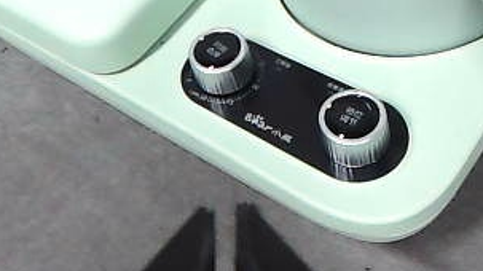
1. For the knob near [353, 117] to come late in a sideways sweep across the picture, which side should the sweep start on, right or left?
left
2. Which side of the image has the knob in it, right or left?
right
